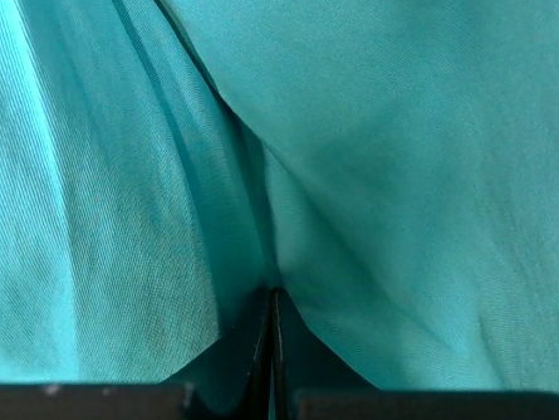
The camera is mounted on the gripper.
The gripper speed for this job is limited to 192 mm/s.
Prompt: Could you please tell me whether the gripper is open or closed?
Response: The gripper looks closed, or very nearly so, with its fingertips together.

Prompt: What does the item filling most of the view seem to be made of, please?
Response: Woven fabric

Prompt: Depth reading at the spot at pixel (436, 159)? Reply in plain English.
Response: 0.113 m from the camera.

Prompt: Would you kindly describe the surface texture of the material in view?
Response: It has a fine woven texture with thin diagonal lines, along with some folds and creases.

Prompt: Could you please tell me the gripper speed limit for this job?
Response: The gripper speed limit is 192 mm/s.

